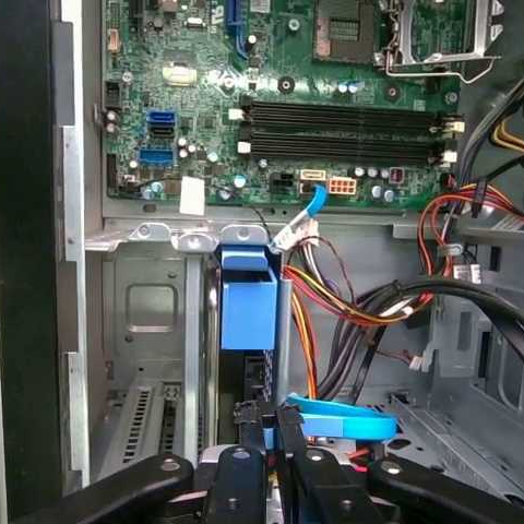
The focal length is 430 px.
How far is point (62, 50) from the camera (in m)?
0.137
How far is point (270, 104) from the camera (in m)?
0.289
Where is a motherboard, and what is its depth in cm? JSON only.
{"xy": [263, 98], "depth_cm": 29.4}
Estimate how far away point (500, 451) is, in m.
0.264
